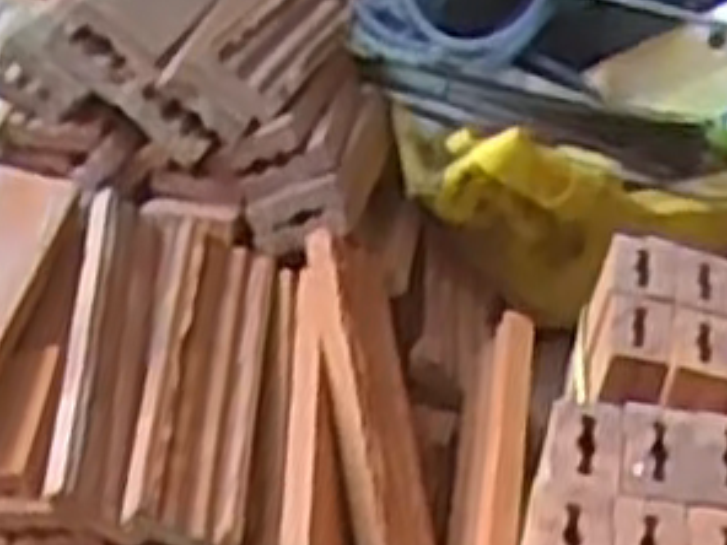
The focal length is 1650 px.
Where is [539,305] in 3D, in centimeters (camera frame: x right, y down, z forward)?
(13.2, 2.5, 124.7)

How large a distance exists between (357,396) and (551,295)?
1.006 ft

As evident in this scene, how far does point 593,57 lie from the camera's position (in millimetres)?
1466

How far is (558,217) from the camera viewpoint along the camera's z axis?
1151 millimetres

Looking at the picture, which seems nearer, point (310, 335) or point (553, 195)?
point (310, 335)

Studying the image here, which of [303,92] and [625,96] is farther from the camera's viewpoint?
[625,96]

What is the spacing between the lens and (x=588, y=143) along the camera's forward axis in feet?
3.894

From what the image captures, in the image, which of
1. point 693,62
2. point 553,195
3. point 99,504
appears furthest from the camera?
point 693,62

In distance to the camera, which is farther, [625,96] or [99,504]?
[625,96]

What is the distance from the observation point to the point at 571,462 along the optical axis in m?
0.846

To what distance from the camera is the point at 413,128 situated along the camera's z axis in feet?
3.951

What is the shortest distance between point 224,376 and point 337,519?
0.113 metres

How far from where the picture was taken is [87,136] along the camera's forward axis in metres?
1.065

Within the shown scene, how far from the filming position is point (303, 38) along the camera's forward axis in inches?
43.45

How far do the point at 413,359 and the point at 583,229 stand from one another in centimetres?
16.9

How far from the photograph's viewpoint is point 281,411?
0.995 m

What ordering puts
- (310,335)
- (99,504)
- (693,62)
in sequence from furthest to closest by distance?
(693,62) → (310,335) → (99,504)

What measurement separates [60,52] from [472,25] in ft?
1.847

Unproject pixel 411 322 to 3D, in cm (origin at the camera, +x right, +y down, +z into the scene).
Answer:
(3.1, 3.3, 108.0)

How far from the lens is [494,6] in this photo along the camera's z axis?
1488 mm

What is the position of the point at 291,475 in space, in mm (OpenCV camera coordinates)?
(-42, 117, 951)

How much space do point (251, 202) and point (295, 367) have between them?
0.121m

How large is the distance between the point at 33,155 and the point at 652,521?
48.8 centimetres
